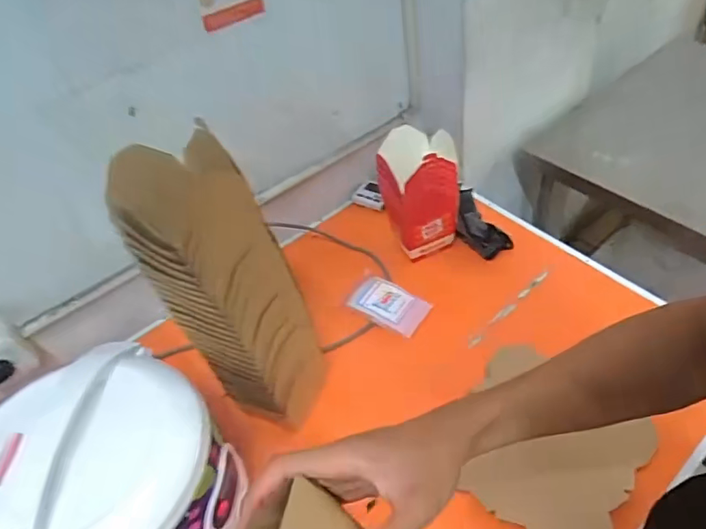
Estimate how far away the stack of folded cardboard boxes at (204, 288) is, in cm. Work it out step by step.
Endpoints: (130, 144), (306, 417)
Physical span: about 37.5 cm
Span in pixels = sqrt((306 - 130)^2 + (417 - 144)^2) = 325 px
Focal length: about 520 px
Depth = focal length * physical span / span in pixels = 520 * 37.5 / 325 = 60.0 cm
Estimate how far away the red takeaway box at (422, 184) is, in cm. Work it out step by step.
Endpoints: (409, 125), (415, 259)
Physical span: about 24.2 cm
Span in pixels = sqrt((415 - 409)^2 + (259 - 125)^2) = 134 px
Depth = focal length * physical span / span in pixels = 520 * 24.2 / 134 = 93.9 cm
